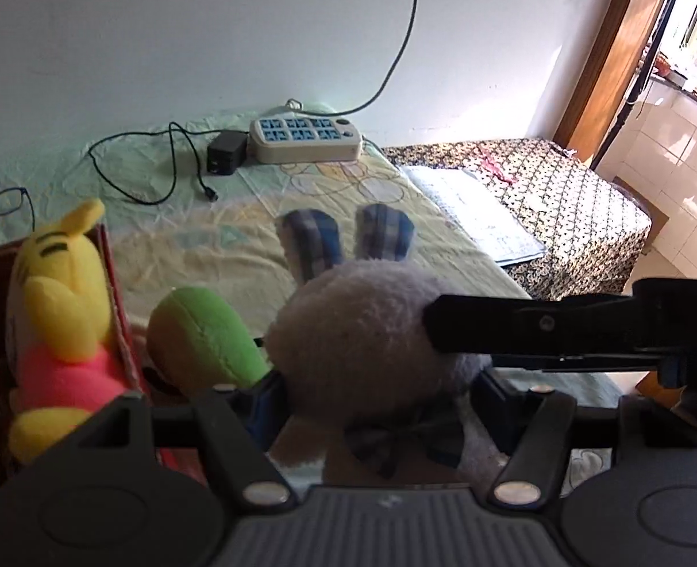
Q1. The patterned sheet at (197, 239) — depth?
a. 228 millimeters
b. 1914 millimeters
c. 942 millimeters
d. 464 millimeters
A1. d. 464 millimeters

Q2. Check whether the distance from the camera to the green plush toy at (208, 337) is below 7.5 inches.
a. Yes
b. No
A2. b. No

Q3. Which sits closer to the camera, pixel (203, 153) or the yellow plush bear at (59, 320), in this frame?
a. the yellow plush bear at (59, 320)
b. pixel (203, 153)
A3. a. the yellow plush bear at (59, 320)

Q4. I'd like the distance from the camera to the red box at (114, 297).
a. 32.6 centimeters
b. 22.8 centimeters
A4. b. 22.8 centimeters

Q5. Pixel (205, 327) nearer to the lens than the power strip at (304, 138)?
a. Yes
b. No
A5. a. Yes

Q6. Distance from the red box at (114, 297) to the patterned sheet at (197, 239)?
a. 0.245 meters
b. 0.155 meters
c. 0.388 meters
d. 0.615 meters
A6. a. 0.245 meters

